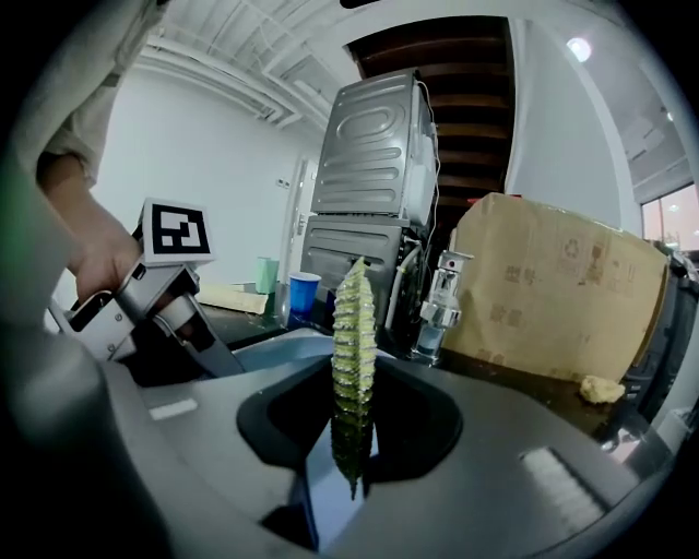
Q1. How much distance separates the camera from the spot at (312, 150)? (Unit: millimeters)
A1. 2177 mm

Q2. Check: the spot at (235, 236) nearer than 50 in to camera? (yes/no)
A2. no

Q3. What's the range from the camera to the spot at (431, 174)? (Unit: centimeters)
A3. 65.2 cm

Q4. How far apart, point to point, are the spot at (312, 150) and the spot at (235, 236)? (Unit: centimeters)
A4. 174.7 cm

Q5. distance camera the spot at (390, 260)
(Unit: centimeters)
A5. 59.3 cm

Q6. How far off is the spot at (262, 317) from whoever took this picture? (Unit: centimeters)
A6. 28.6 cm

